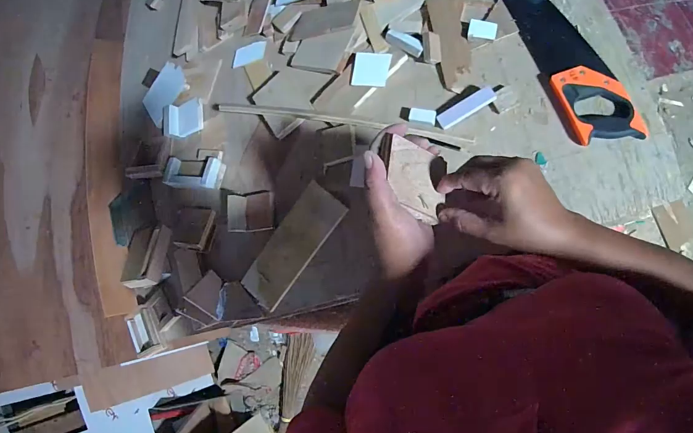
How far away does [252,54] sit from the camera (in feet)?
2.376

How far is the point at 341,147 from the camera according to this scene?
0.632 meters

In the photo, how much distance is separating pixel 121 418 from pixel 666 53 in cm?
232.0

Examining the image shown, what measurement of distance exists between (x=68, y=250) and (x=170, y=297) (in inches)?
26.52

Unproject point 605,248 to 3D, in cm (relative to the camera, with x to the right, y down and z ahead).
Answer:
(23.3, 2.5, 28.6)

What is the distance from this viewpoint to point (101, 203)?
1.210 metres

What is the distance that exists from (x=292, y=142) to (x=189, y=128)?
267 mm

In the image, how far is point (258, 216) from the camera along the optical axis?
26.44 inches

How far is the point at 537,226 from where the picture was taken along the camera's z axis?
0.295m

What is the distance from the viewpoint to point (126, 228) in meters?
0.814

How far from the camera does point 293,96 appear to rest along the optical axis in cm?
65.9

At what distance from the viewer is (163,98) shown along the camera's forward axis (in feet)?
2.569

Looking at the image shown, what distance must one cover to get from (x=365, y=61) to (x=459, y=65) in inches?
6.29

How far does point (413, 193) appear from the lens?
35.3 centimetres

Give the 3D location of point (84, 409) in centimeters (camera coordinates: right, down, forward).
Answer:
(-92.3, 61.1, 94.0)

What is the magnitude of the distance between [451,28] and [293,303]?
1.806 ft

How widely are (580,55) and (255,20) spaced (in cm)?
64.3

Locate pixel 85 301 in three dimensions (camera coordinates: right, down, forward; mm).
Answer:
(-882, 252, 1021)
